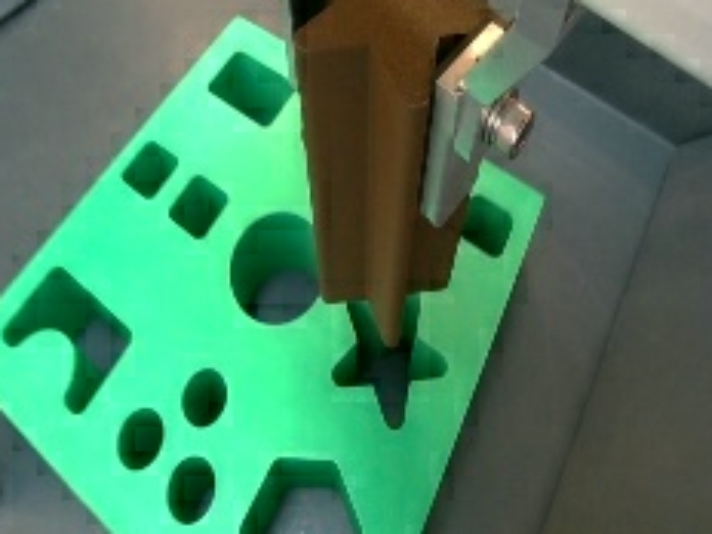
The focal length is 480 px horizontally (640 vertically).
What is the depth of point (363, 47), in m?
0.119
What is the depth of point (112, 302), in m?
0.253
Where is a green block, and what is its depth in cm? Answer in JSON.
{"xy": [197, 440], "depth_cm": 22.3}
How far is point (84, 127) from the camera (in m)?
0.374
